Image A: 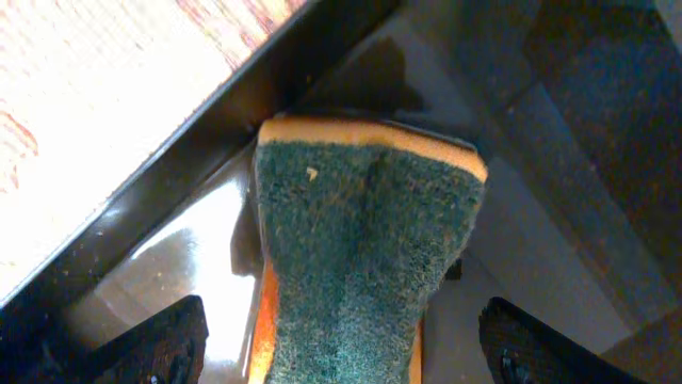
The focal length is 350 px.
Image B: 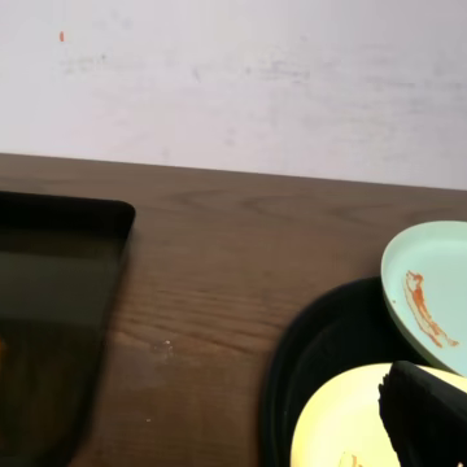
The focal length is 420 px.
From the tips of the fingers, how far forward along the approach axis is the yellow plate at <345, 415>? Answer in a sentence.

Along the tool axis, the yellow plate at <345, 415> sits beyond the tool tip by 11.9 cm.

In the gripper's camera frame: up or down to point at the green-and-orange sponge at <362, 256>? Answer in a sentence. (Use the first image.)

The gripper, to aim squarely at the green-and-orange sponge at <362, 256>, must move in the image up.

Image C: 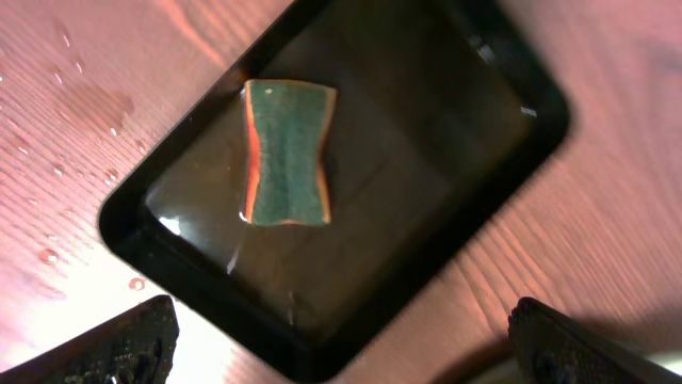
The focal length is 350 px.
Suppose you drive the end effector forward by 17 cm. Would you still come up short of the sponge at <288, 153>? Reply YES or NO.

NO

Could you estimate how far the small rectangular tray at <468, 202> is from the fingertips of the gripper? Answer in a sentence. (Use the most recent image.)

The gap between the jaw tips and the small rectangular tray at <468, 202> is about 20.4 cm.

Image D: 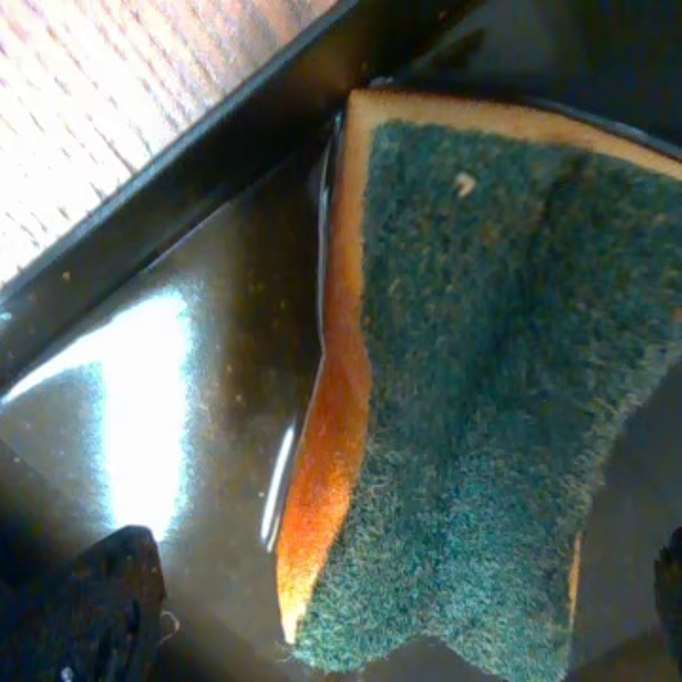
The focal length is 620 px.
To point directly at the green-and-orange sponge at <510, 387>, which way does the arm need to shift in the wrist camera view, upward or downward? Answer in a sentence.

Per the wrist feed, pointing the jaws at the green-and-orange sponge at <510, 387> needs a move up.

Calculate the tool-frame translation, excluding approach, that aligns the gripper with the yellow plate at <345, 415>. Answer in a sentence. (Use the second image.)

The planar move that aligns the end effector with the yellow plate at <345, 415> is 10.7 cm to the right and 14.9 cm down.

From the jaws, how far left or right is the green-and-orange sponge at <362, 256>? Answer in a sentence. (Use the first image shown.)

With respect to the gripper tips, the lateral displacement of the green-and-orange sponge at <362, 256> is 0.5 cm to the right.

